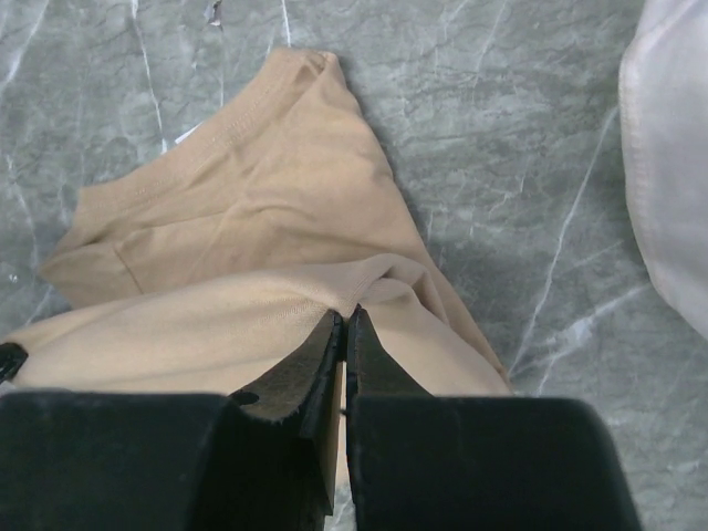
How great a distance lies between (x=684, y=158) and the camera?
189 mm

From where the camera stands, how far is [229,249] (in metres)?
0.282

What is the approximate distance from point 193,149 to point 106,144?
70mm

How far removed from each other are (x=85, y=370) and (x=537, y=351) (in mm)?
257

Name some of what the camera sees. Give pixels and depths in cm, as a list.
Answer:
- tan-beige t-shirt [256,211]: 27.0 cm

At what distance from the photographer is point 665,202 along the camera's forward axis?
0.667ft

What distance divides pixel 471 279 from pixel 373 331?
0.157 m

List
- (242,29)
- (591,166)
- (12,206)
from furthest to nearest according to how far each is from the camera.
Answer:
(12,206) > (242,29) > (591,166)

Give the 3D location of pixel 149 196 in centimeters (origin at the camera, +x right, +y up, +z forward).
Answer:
(-14.5, 4.5, 29.3)

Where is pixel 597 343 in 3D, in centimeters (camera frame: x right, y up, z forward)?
(13.9, -4.7, 25.5)

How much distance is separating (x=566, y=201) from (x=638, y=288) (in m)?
0.064

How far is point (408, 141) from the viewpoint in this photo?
0.845ft

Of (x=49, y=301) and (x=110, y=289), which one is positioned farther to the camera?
(x=49, y=301)

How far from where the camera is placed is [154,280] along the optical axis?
0.981ft

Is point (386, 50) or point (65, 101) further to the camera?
point (65, 101)

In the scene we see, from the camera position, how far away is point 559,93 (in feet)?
0.778

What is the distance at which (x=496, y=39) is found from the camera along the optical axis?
0.784 ft

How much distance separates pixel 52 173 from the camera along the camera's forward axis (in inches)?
12.25
